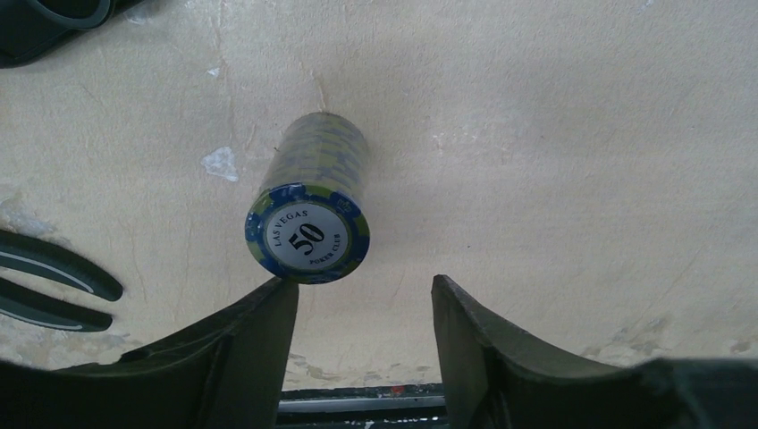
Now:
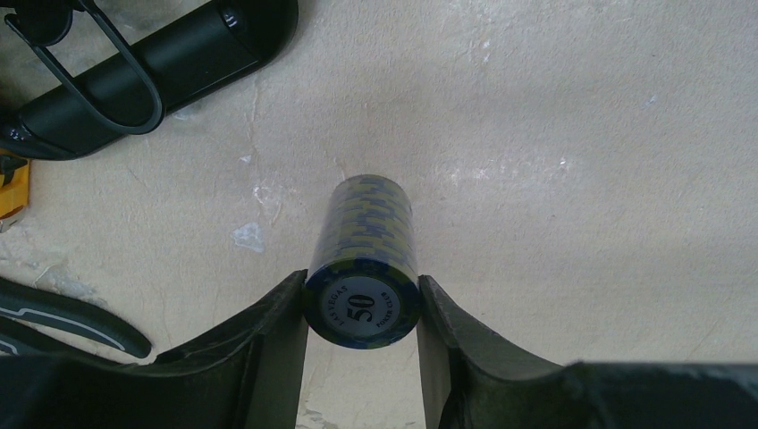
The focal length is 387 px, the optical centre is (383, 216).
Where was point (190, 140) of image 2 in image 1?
[150, 50]
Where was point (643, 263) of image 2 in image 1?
[630, 189]
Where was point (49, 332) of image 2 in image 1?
[10, 276]
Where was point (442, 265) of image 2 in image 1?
[426, 193]
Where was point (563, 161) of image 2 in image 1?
[553, 74]
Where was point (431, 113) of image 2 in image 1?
[414, 17]
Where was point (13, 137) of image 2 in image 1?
out of view
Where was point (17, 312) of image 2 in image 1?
out of view
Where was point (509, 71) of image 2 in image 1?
out of view
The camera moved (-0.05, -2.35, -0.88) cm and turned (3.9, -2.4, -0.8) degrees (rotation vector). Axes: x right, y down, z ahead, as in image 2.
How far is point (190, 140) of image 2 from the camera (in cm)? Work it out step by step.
In image 1: (150, 50)
Lens distortion: small
Corrected for the turn = (150, 50) rotated by (-3.9, 2.4, 0.8) degrees = (179, 81)
Disparity in y = 81 - 140 = -59 px
Pixels from centre = 81 - 216 = -135 px
Depth = (focal length × move down - pixels from centre × move ahead) / disparity = (387 × (-2.35) - (-135) × (-0.88)) / (-59) = (-909.45 - 118.8) / (-59) = -1028.25 / (-59) = 17.4 cm
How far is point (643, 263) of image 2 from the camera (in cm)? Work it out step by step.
In image 1: (630, 189)
Lens distortion: small
Corrected for the turn = (630, 189) rotated by (-3.9, 2.4, 0.8) degrees = (653, 219)
Disparity in y = 219 - 263 = -44 px
Pixels from centre = 219 - 216 = 3 px
Depth = (focal length × move down - pixels from centre × move ahead) / disparity = (387 × (-2.35) - 3 × (-0.88)) / (-44) = (-909.45 - (-2.64)) / (-44) = -906.81 / (-44) = 20.6 cm
